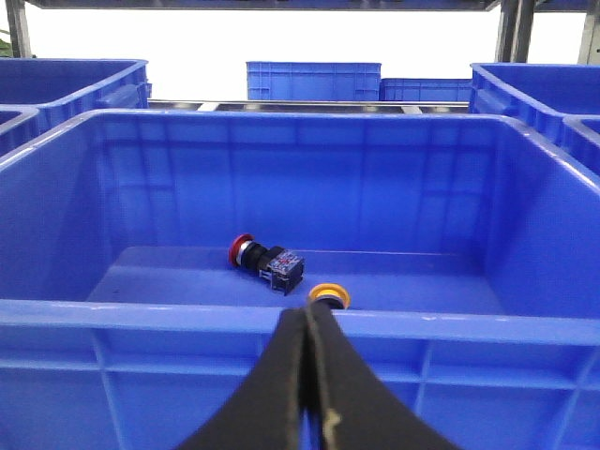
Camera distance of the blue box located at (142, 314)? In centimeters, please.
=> 19.0 centimeters
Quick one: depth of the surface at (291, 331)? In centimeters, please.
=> 9.7 centimeters
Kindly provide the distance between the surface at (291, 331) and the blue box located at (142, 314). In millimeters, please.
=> 113 millimeters
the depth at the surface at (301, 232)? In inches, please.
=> 20.5 inches
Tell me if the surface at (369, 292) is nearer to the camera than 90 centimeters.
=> yep
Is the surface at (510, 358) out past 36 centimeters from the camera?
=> nope
